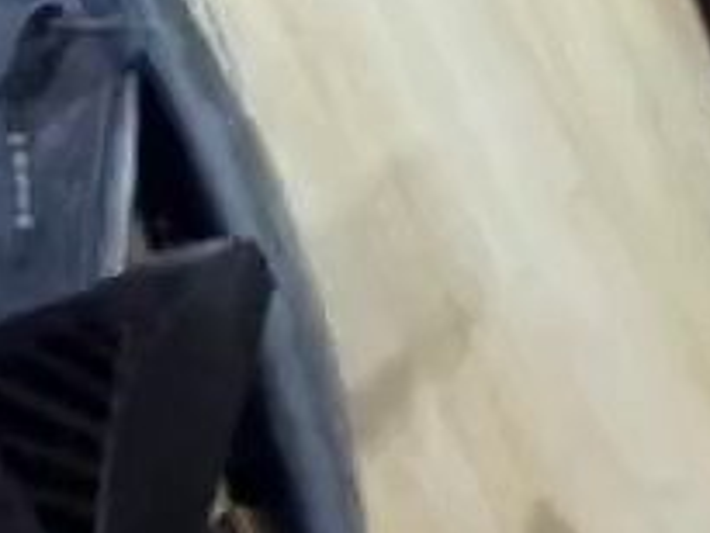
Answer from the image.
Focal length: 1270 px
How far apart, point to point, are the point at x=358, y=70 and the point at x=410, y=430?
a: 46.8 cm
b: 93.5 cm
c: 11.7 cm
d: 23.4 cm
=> c
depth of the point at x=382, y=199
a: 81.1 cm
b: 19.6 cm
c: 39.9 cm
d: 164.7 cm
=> c
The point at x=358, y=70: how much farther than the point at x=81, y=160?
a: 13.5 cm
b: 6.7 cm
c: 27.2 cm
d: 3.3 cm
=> a
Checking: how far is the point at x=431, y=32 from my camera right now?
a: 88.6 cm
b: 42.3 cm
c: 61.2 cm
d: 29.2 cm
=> b
